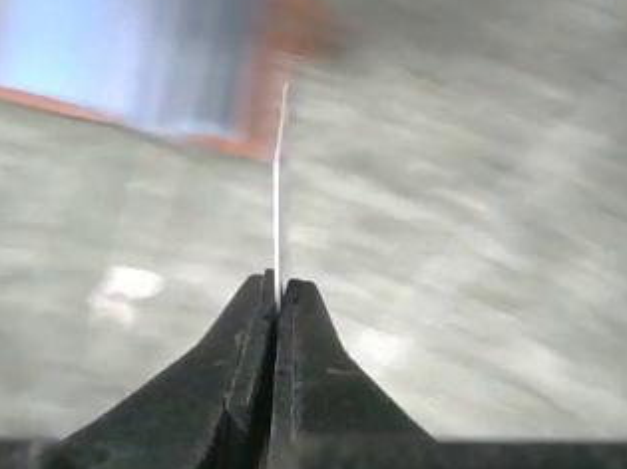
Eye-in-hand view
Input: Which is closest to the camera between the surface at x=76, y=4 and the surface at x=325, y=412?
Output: Should be the surface at x=325, y=412.
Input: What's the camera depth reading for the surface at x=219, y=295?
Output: Approximately 37.7 cm.
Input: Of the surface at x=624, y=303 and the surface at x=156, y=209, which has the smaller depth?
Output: The surface at x=624, y=303, by the look of it.
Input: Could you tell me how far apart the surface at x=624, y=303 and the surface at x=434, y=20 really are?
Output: Best guess: 12.4 cm.
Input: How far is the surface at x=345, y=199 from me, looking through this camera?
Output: Looks like 34.8 cm.
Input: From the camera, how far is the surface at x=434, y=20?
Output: The surface at x=434, y=20 sits about 32.5 cm away.
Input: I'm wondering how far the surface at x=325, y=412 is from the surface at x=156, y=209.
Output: The distance is about 31.0 cm.
